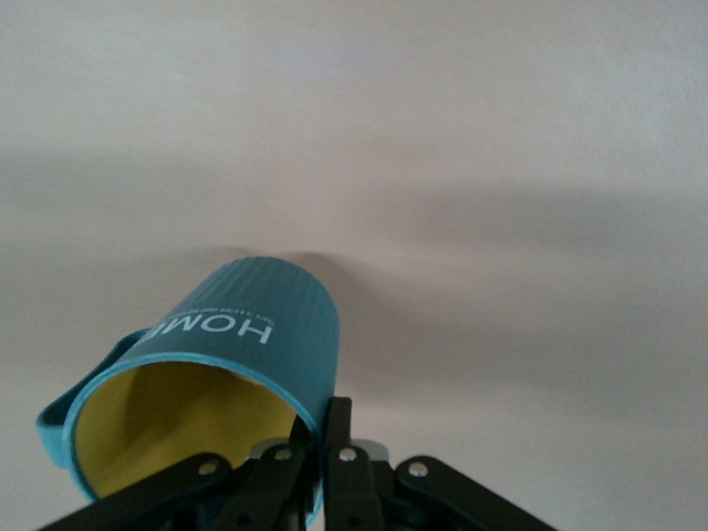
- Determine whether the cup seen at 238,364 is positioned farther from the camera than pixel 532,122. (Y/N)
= N
